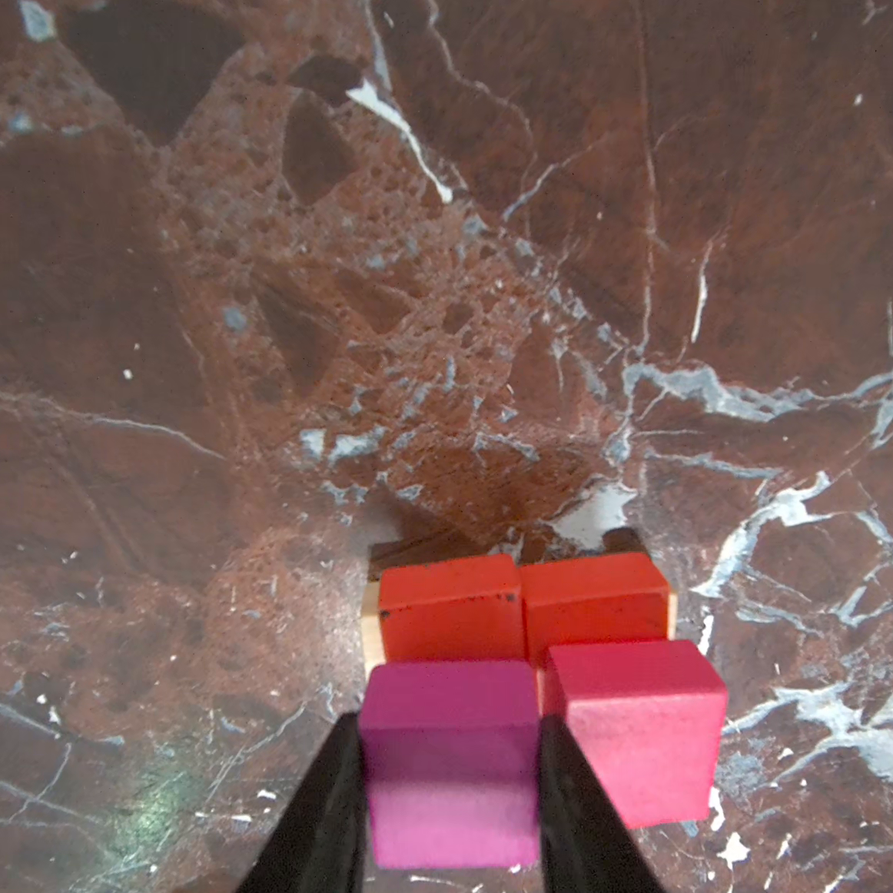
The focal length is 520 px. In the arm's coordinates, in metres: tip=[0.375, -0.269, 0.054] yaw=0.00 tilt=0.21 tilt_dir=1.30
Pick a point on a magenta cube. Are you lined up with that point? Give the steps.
Magenta cube: at (446, 759)
Spot straight below the gripper: (454, 752)
Error right in the image ≈ -0.002 m
Error up in the image ≈ 0.005 m
Image right, in the arm's axes = (cos(yaw), sin(yaw)) = (cos(0.00), sin(0.00)) = (1.000, 0.000)
Image up, in the arm's axes = (-sin(yaw), cos(yaw)) = (0.000, 1.000)
Move = error right × image right + error up × image up = -0.002 × (1.000, 0.000) + 0.005 × (0.000, 1.000) = (-0.002, 0.005) m
Goal = tip + move = (0.375, -0.269) + (-0.002, 0.005) = (0.373, -0.264) m
Length of the move = √((-0.002)² + 0.005²) = 0.005 m
Lined up (within 0.02 m)? 0.005 < 0.02, so yes
